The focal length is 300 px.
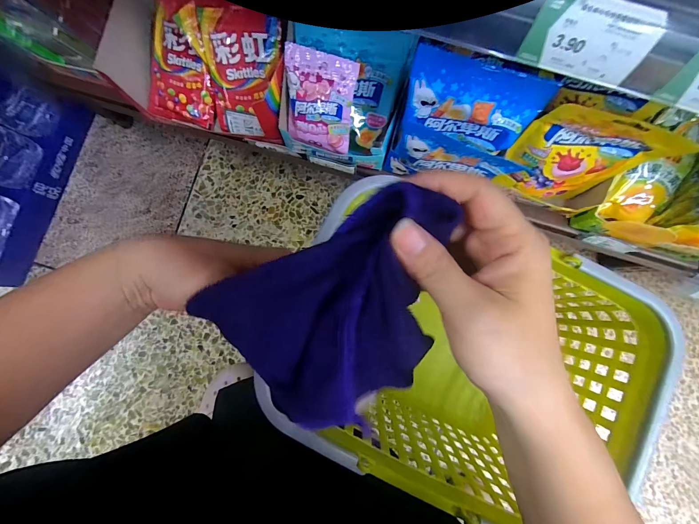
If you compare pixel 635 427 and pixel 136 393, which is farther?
pixel 136 393

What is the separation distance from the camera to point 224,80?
343mm

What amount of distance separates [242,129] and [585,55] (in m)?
0.340

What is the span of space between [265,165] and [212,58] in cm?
21.5

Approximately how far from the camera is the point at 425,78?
25.9 cm

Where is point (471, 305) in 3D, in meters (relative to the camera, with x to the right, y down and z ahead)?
(0.051, 0.019, 0.125)

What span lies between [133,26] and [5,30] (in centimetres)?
11.6

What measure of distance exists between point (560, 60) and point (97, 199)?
0.668 metres

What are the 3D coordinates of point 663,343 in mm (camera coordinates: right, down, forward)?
(328, 85, 309)

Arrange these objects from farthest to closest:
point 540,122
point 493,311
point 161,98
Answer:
point 161,98
point 540,122
point 493,311

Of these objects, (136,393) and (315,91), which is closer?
(315,91)

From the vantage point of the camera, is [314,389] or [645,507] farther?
[645,507]

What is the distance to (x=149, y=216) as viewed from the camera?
525mm

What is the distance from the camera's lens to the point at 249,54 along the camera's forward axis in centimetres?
33.0

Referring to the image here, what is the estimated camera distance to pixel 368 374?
0.424 ft

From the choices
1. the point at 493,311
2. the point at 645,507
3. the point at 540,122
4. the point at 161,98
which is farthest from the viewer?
the point at 645,507

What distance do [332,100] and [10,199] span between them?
56.6 centimetres

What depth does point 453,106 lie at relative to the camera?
0.273m

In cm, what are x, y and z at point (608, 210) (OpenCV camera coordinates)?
(30.8, -6.1, 35.3)

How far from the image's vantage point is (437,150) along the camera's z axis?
28.7 cm

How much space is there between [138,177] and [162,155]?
5.8cm

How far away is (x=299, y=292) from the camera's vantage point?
0.462 feet

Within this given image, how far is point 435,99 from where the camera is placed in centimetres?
27.1
